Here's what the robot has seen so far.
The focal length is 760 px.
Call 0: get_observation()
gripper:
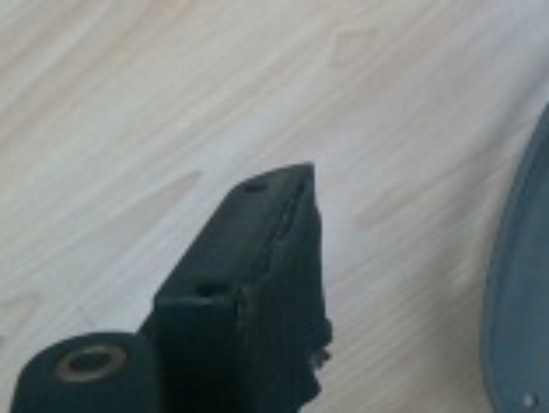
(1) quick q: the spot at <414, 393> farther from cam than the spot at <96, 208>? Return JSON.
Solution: {"estimate": false}
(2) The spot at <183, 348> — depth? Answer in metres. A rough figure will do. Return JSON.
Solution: {"estimate_m": 0.08}
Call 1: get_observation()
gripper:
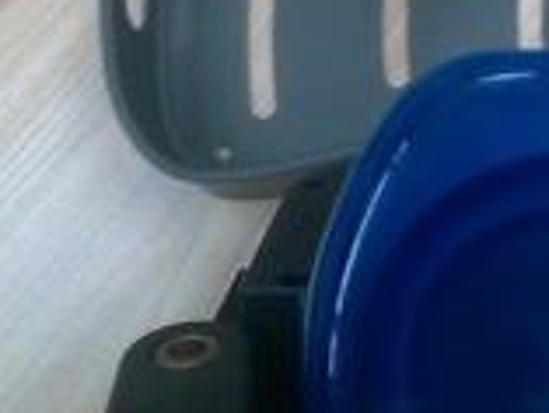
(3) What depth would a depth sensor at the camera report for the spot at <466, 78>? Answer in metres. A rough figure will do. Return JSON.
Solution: {"estimate_m": 0.07}
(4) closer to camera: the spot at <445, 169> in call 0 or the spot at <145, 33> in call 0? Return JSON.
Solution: {"estimate": "spot at <445, 169> in call 0"}
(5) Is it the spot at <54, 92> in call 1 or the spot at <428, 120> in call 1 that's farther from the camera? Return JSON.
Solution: {"estimate": "spot at <54, 92> in call 1"}
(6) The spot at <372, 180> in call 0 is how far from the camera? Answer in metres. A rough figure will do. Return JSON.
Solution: {"estimate_m": 0.27}
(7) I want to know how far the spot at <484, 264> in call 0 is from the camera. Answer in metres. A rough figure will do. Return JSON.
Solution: {"estimate_m": 0.25}
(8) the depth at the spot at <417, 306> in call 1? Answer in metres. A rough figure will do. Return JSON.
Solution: {"estimate_m": 0.07}
